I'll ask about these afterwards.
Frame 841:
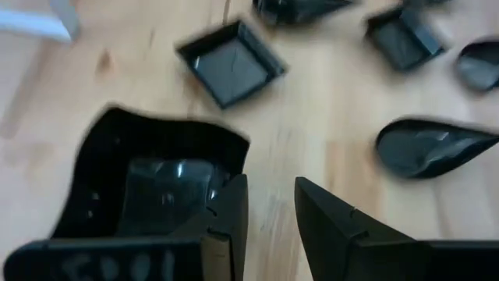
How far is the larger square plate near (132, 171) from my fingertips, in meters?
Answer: About 0.082m.
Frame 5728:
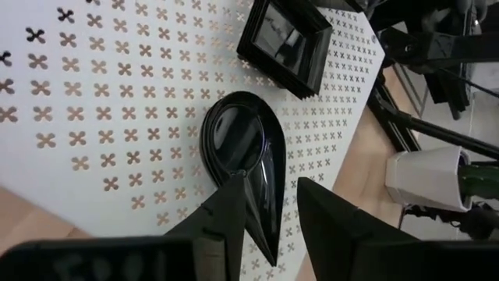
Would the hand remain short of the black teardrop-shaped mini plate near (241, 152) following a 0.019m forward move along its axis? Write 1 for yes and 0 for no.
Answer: 1
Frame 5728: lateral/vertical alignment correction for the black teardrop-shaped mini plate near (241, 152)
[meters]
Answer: Left by 0.016m, up by 0.000m.
